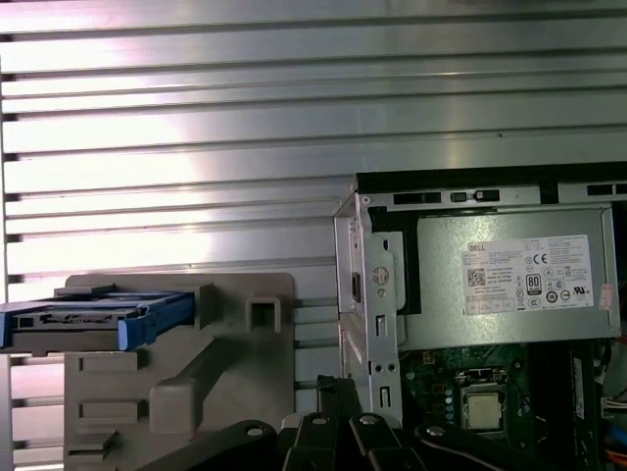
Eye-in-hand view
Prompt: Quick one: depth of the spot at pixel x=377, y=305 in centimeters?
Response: 20.8 cm

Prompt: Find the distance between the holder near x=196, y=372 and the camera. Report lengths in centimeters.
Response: 26.4 cm

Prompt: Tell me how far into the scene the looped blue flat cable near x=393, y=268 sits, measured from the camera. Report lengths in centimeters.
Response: not found

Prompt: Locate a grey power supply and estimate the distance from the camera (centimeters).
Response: x=519, y=286, 22.5 cm

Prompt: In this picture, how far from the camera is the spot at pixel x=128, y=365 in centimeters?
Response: 35.7 cm

